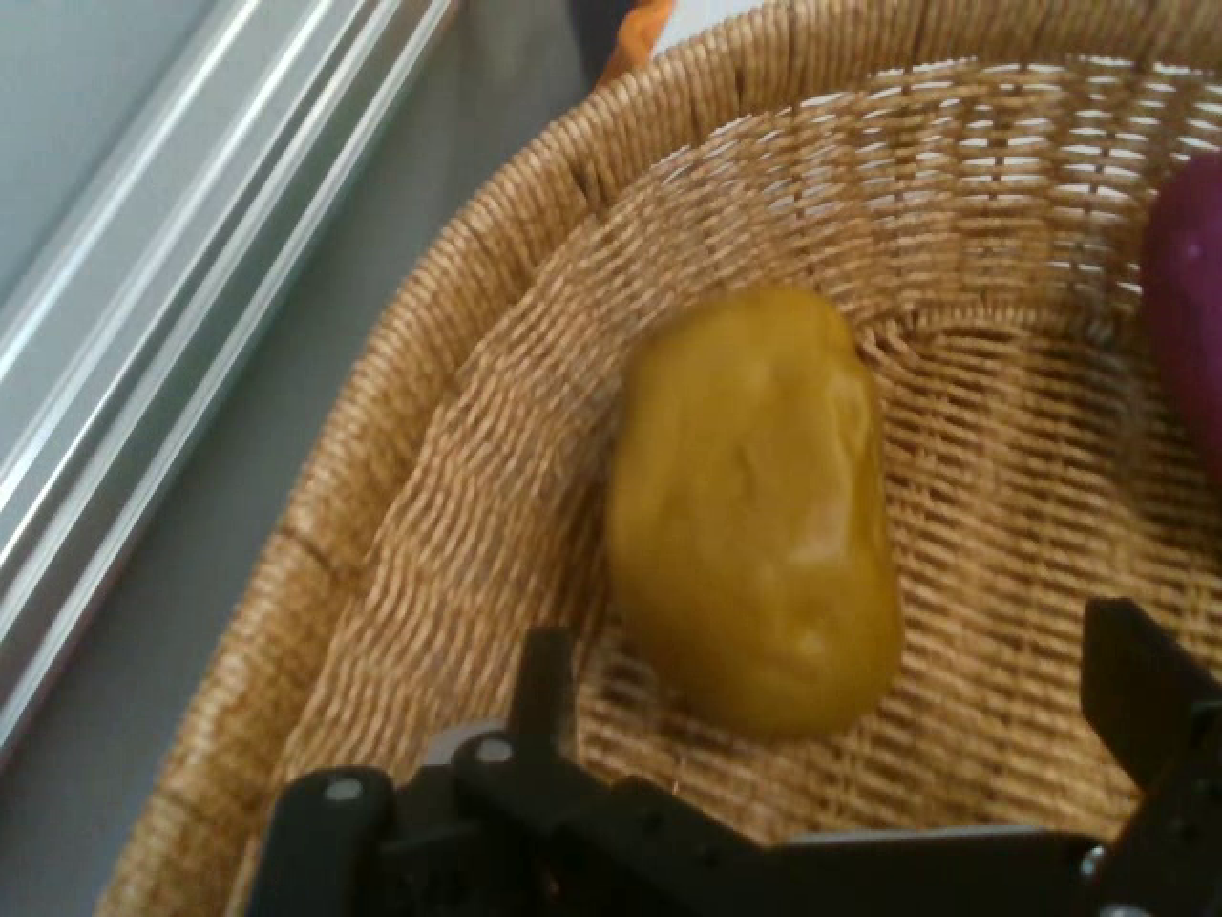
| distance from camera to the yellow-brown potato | 0.213 m |
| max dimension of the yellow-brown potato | 0.088 m |
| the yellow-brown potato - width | 0.053 m |
